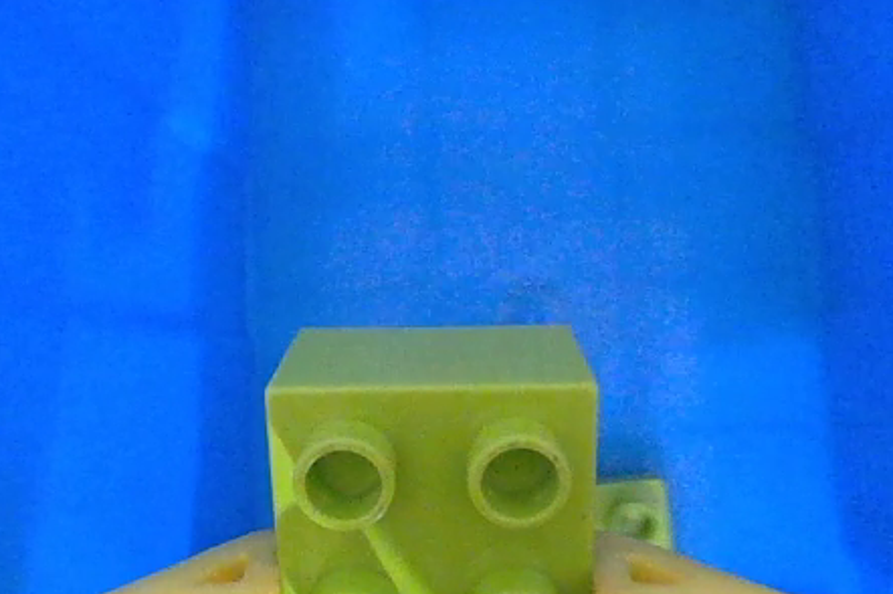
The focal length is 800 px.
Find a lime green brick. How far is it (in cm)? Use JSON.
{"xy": [435, 449], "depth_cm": 7.5}
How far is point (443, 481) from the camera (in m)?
0.076
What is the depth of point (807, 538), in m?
0.167
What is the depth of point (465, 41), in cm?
18.5
